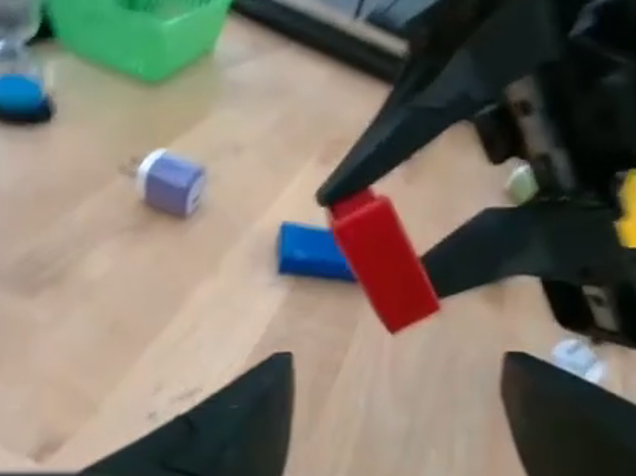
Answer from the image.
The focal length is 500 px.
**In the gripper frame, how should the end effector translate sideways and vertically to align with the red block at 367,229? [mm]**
6 left, 26 up

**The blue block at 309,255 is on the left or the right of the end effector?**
left

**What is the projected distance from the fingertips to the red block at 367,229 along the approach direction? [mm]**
21

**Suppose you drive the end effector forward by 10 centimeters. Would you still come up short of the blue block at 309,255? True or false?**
true

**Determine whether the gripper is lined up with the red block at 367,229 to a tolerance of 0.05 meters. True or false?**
true

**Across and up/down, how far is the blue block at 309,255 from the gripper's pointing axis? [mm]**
36 left, 37 down

